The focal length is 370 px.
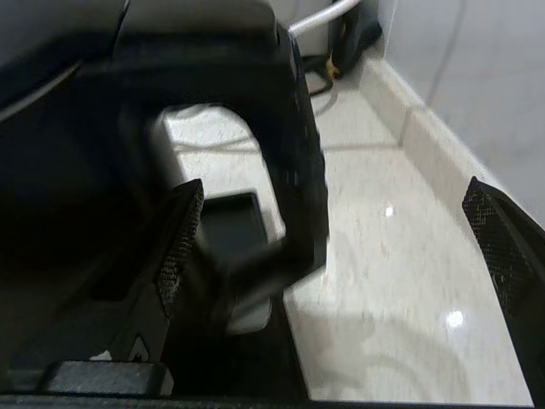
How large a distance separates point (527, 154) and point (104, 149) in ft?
0.802

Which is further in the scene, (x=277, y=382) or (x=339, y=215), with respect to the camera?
(x=339, y=215)

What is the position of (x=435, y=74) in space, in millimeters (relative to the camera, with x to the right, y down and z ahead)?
(139, -111, 301)

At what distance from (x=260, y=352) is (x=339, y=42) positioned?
13.43 inches

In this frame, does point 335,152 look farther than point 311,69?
No

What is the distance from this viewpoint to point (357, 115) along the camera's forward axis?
385mm

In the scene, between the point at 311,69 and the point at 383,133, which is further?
the point at 311,69

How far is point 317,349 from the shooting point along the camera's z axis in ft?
0.750

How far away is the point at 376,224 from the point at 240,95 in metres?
0.222

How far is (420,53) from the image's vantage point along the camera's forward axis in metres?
0.315

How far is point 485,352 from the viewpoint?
0.220 m

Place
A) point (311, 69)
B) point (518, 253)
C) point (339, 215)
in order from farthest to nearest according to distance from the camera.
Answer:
1. point (311, 69)
2. point (339, 215)
3. point (518, 253)

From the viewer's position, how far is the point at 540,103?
0.682 feet

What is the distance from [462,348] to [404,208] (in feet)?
0.385

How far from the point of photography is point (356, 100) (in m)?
0.403

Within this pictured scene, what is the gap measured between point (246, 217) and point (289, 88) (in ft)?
0.610

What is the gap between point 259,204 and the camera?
11.09 inches

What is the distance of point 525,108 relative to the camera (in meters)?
0.219

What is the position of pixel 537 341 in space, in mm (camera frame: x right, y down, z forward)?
(57, 30, 73)

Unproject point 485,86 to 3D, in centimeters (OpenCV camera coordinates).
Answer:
(15.3, -8.5, 24.9)

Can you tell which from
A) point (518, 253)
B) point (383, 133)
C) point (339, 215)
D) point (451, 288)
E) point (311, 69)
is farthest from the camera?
point (311, 69)

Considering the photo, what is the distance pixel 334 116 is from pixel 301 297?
20.9 centimetres

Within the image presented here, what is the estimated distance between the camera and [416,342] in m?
0.227
